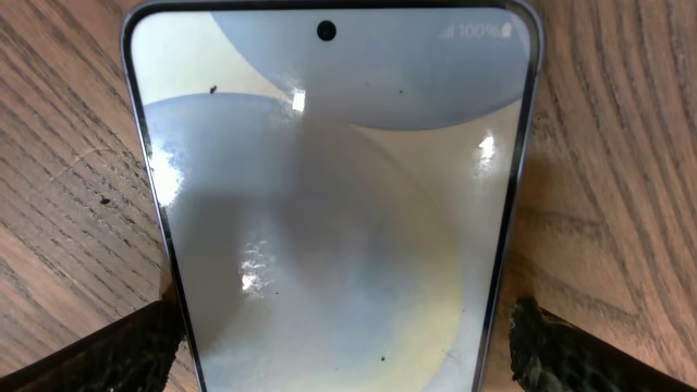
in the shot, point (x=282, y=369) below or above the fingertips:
below
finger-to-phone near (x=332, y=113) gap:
2.2 inches
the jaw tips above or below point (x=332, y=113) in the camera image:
below
